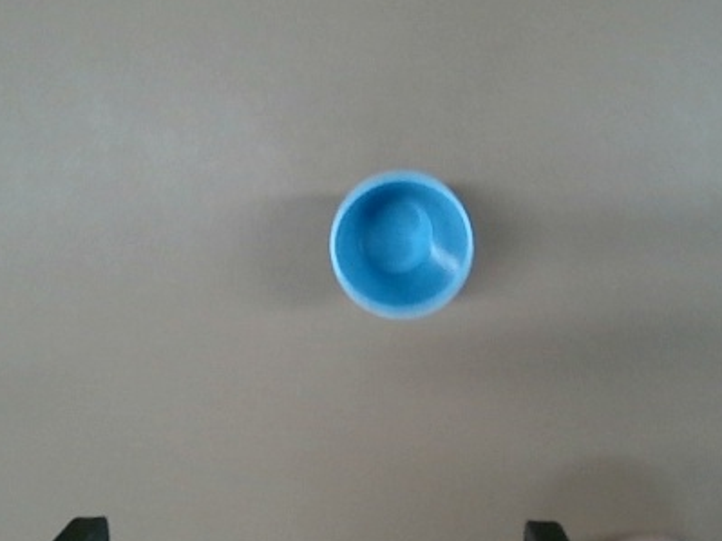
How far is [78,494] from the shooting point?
0.535 m

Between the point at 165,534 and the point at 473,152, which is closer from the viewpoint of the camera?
the point at 473,152

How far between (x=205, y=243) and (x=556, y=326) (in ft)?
0.866

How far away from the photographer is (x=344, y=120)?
1.640ft

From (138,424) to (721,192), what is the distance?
461 millimetres

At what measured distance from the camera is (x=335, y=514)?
53.4 cm

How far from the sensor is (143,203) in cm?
50.9

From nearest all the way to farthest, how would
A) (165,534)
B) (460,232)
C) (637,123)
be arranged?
1. (460,232)
2. (637,123)
3. (165,534)

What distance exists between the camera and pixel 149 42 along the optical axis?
19.52 inches

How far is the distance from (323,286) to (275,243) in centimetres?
4.6

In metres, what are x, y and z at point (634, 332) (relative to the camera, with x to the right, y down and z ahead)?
(0.201, 0.046, 0.514)

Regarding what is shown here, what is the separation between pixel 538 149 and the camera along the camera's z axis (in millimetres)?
500

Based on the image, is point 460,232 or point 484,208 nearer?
point 460,232

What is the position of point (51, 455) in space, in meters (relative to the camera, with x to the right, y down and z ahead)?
(-0.238, 0.142, 0.531)

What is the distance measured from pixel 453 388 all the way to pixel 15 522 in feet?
1.172

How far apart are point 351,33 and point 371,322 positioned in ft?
0.673

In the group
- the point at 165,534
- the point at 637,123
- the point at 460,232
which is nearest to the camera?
the point at 460,232

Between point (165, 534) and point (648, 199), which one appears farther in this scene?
point (165, 534)

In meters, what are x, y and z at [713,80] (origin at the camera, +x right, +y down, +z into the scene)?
(0.247, -0.133, 0.493)

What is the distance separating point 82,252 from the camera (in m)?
0.513

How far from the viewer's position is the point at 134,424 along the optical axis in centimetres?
52.8

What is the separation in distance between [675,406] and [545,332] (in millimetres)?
115

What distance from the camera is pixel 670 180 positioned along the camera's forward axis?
501 millimetres
